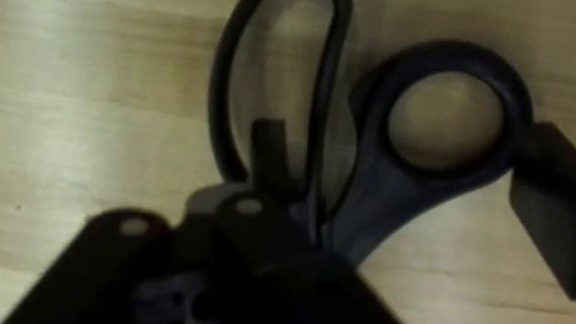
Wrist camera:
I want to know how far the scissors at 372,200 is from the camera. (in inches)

7.2 in

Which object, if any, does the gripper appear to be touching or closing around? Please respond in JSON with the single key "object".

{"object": "scissors"}

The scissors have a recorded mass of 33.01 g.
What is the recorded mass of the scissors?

The recorded mass of the scissors is 33.01 g.

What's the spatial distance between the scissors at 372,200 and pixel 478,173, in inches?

1.0 in

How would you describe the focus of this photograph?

The photograph is rather soft and blurry, particularly in the dark foreground at the bottom.

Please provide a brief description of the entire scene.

A pair of scissors with dark handles is seen on a light, wood-grained surface. Dark parts of a gripper extend into view from the bottom and the right edge, close to the handles.

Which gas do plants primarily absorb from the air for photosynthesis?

Plants primarily absorb carbon dioxide from the air for photosynthesis.

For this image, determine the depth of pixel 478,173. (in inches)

7.1 in

